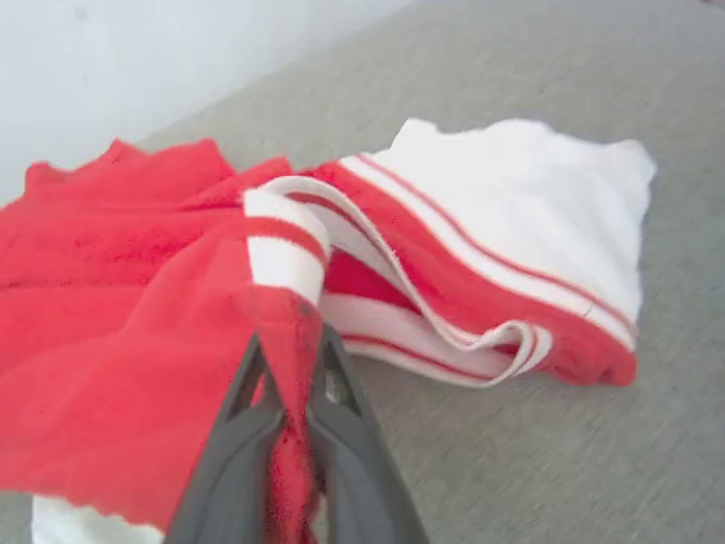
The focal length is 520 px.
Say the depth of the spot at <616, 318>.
About 213 millimetres.
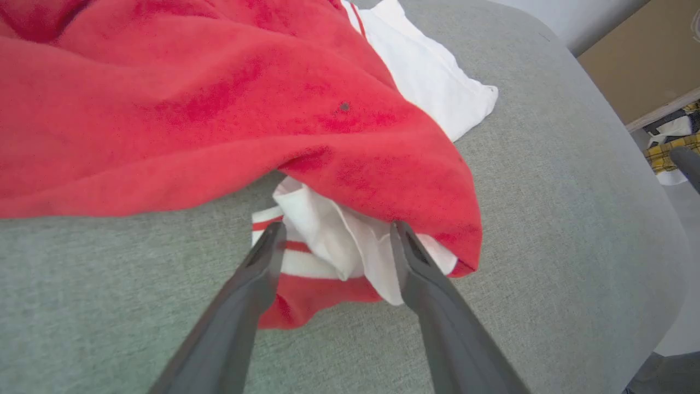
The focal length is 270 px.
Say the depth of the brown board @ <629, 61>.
About 692 millimetres.
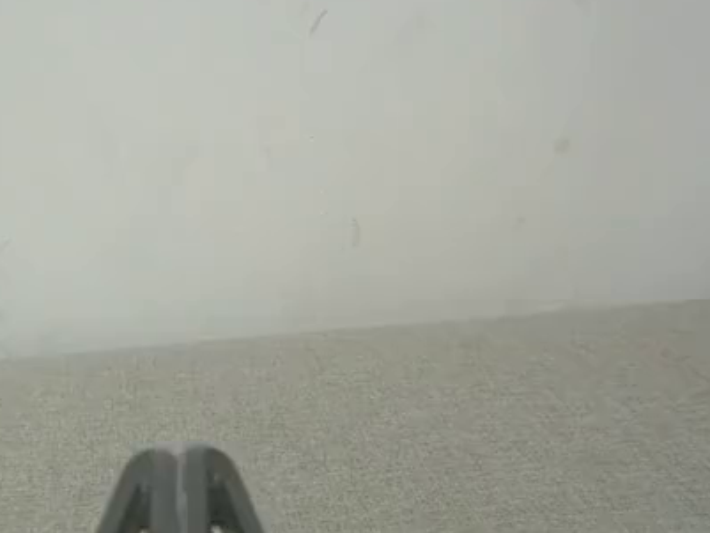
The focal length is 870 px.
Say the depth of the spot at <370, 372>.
About 399 millimetres.
